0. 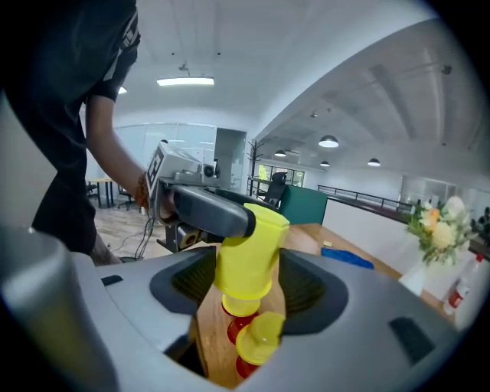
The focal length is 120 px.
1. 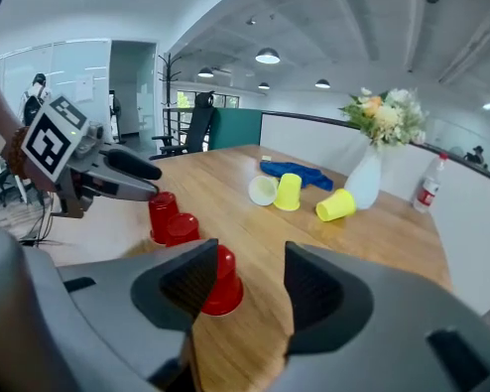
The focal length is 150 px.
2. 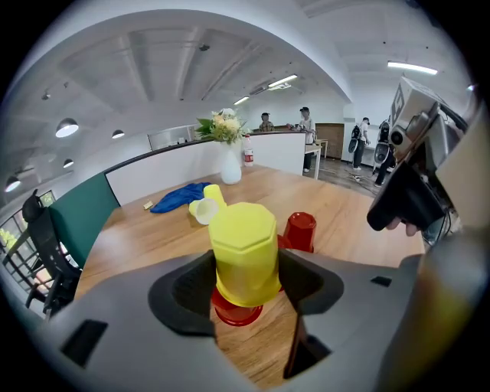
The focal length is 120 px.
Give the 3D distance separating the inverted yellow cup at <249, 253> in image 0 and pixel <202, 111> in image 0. 11.4 ft.
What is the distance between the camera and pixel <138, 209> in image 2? 1.4 ft.
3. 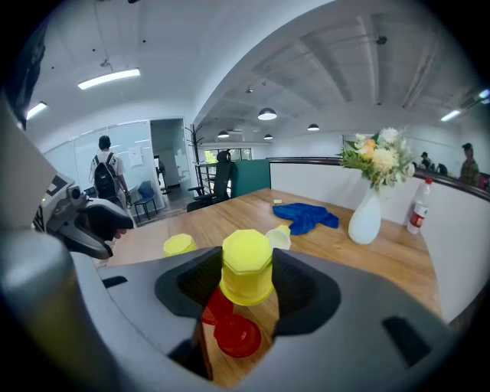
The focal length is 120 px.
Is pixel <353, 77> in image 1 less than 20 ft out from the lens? Yes.
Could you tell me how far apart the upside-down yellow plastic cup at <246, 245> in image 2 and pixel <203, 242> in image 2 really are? 0.8 ft.
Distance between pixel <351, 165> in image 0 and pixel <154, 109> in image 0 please 24.4 ft.
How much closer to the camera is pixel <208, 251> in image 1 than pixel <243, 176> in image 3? 3.8 ft.
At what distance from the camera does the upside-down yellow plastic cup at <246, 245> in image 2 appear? 0.2 ft.
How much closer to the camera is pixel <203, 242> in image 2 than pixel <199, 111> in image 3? 5.8 ft.
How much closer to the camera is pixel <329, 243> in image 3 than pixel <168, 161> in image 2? 0.9 ft.
